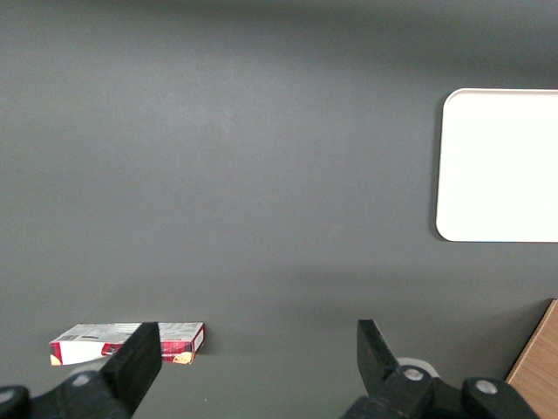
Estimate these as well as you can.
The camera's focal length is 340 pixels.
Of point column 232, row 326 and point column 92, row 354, point column 232, row 326 is lower.
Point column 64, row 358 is 0.092 m above the table.
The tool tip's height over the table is 0.448 m.
